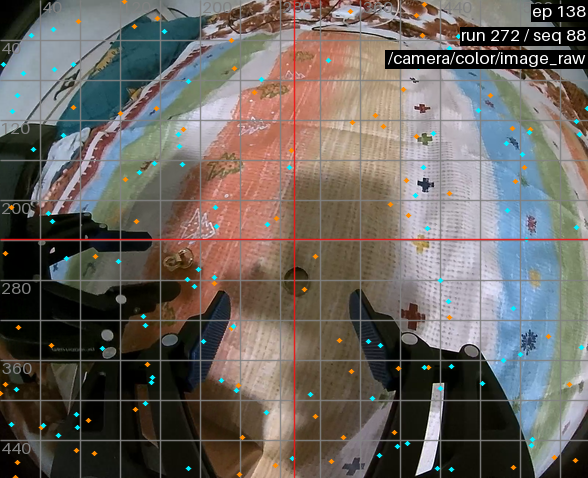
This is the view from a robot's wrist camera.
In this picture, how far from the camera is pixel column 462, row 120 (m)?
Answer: It's 0.185m away.
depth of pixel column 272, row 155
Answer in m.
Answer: Roughly 0.208m from the viewpoint.
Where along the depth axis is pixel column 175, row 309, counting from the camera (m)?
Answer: Depth: 0.164m.
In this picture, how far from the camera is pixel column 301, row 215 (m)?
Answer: I'd estimate 0.178m.
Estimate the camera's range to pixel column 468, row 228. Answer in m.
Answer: 0.145m from the camera.
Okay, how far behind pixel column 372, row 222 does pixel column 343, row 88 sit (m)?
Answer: Pixel column 343, row 88 is 0.071m farther back.
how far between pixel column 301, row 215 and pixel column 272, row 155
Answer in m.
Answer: I'd say 0.074m.
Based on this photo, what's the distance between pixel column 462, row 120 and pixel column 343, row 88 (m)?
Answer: Roughly 0.157m in a straight line.
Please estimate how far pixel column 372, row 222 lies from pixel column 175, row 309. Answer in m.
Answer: Just about 0.174m.
